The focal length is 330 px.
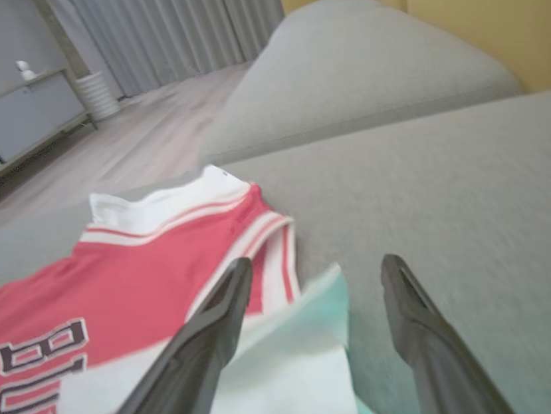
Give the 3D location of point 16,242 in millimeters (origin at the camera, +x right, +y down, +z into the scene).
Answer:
(-291, 41, 394)

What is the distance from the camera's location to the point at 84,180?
1.865 meters

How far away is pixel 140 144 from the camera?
6.852ft

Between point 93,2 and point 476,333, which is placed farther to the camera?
point 93,2

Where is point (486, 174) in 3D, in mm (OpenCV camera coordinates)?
(147, -23, 216)

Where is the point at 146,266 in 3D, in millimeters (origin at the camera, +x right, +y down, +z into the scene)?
(-92, 43, 244)

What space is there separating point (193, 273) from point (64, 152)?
280.4 cm

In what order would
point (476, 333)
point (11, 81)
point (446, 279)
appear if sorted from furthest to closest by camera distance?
point (11, 81)
point (446, 279)
point (476, 333)

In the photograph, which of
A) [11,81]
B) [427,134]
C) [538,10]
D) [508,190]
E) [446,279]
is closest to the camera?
[446,279]

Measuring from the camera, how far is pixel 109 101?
3.191 meters

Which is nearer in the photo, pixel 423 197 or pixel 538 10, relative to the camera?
pixel 423 197

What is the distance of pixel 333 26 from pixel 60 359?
44.88 inches

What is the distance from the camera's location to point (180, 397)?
0.212 ft

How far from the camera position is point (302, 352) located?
0.140 m

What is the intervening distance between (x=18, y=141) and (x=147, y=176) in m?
1.237

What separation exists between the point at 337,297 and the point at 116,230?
20.7 centimetres

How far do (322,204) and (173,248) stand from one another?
11.4 cm

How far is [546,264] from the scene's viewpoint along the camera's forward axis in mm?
145

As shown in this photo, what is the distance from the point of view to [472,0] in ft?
2.137

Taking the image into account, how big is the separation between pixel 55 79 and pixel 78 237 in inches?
112.00

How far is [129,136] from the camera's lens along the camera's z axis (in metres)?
2.386

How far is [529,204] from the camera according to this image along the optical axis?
181mm

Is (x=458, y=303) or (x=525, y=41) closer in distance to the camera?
(x=458, y=303)
